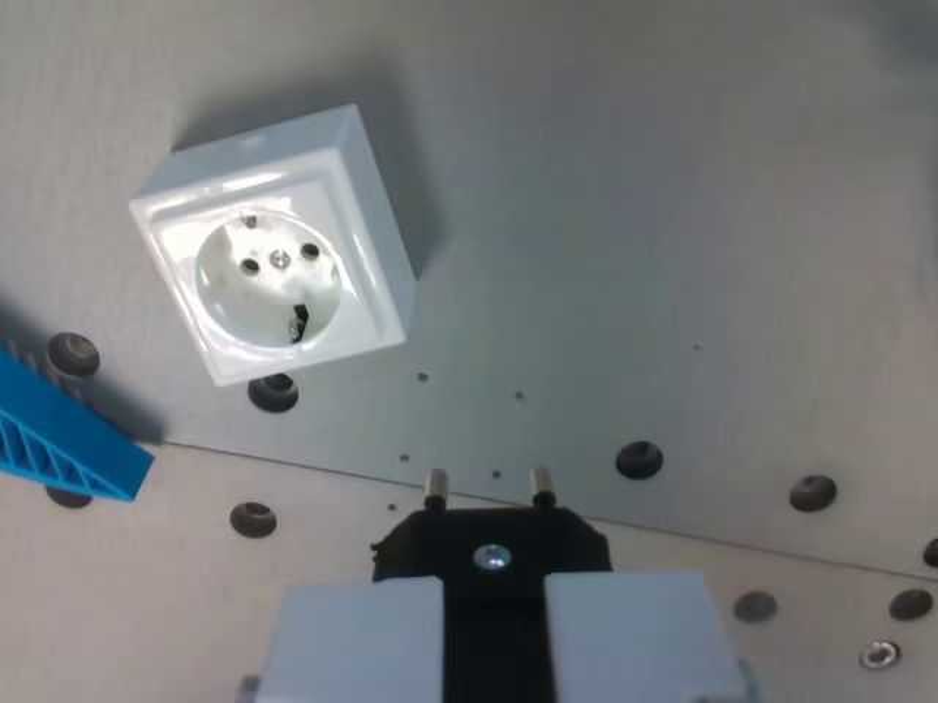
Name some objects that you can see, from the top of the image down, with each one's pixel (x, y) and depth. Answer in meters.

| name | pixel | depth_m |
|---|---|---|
| white power socket | [280, 248] | 0.264 |
| blue plastic part | [47, 437] | 0.298 |

